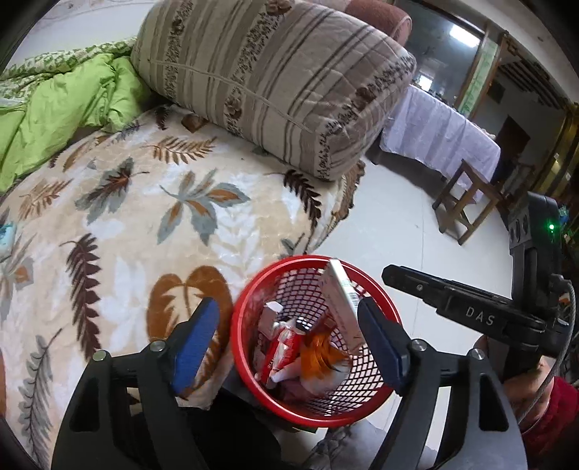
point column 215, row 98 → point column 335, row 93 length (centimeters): 29.5
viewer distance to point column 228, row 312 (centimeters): 23.3
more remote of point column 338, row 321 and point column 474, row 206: point column 474, row 206
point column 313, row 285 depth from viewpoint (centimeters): 30.9
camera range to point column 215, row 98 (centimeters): 42.2
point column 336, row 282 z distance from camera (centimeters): 26.0
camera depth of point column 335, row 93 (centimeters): 29.6
